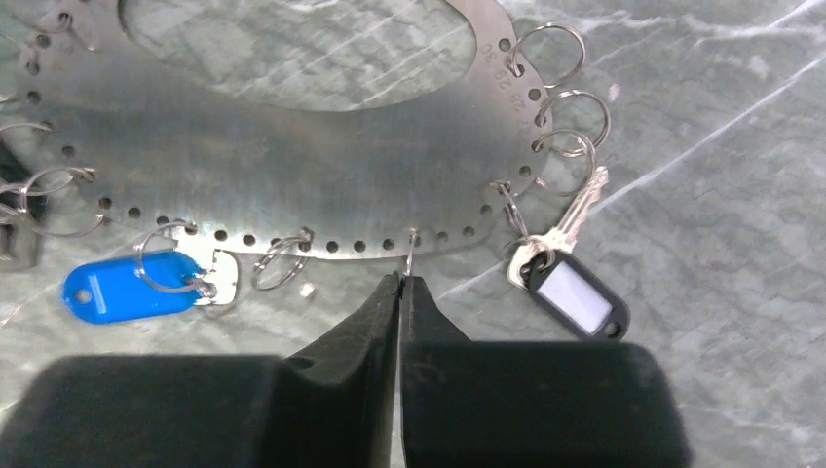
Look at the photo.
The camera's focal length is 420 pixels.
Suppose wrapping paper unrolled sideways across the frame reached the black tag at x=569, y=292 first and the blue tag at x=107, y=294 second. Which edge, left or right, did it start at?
right
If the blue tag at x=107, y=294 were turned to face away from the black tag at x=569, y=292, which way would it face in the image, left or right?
left
